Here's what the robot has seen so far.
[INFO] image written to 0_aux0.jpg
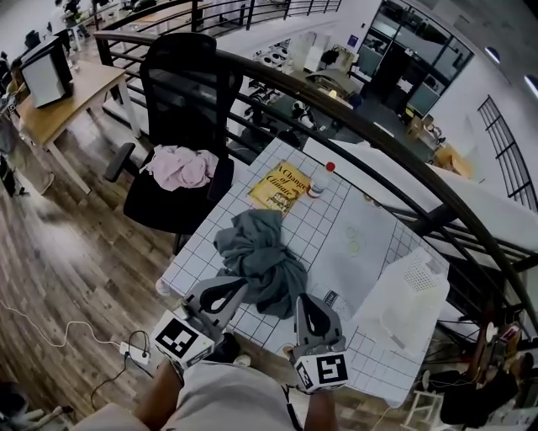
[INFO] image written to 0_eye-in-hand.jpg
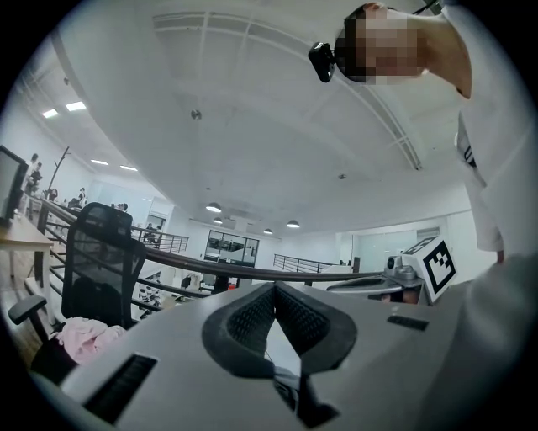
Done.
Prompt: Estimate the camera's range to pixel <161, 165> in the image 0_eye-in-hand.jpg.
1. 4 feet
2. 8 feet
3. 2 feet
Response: 2.

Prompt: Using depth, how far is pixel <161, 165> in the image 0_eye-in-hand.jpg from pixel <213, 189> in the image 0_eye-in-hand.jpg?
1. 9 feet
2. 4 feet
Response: 1.

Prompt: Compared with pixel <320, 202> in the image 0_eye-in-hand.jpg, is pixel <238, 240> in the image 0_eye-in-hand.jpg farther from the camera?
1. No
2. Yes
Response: 2.

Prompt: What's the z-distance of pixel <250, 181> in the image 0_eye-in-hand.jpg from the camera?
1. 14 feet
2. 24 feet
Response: 1.

